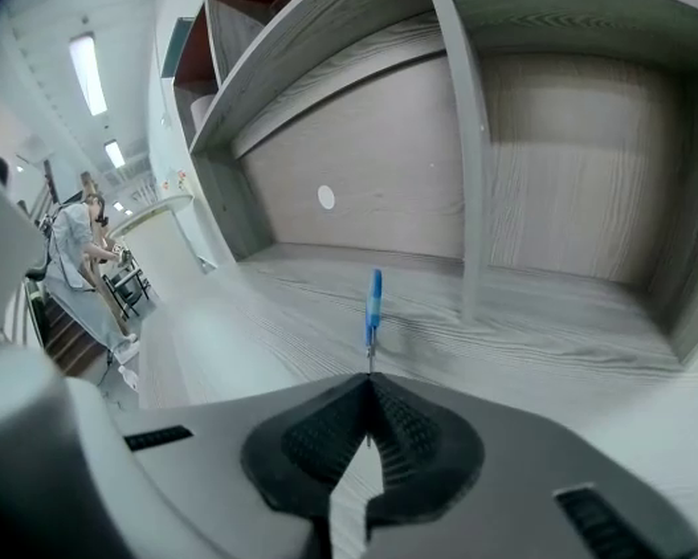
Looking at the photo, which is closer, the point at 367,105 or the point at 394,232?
the point at 367,105

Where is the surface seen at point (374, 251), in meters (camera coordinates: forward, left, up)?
(0.378, -0.048, 0.055)

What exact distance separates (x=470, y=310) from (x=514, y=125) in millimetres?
209

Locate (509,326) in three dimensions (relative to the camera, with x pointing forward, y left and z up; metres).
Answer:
(0.157, -0.156, -0.048)

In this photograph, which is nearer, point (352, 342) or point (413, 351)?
point (413, 351)

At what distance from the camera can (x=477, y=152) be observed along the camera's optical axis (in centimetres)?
9.6

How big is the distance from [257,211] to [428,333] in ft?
1.95

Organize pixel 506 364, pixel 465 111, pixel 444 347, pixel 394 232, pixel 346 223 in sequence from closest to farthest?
pixel 465 111, pixel 506 364, pixel 444 347, pixel 394 232, pixel 346 223

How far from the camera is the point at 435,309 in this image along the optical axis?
0.21m

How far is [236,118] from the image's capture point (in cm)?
31.9

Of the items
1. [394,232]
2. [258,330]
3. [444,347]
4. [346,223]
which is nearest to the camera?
[444,347]

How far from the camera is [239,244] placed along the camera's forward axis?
1.831 ft

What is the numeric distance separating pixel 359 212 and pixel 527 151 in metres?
0.28

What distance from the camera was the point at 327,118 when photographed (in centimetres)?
27.9

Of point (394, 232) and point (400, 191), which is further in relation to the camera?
point (394, 232)

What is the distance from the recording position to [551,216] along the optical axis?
159mm

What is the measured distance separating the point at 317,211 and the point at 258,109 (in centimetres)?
25.1

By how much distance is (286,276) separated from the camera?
1.277ft

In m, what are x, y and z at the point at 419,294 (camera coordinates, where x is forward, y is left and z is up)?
(0.237, -0.087, -0.019)

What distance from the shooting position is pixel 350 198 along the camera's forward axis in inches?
13.83

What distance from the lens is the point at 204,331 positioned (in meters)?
0.30

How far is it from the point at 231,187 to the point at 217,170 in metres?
0.06

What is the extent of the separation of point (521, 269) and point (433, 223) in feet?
0.47
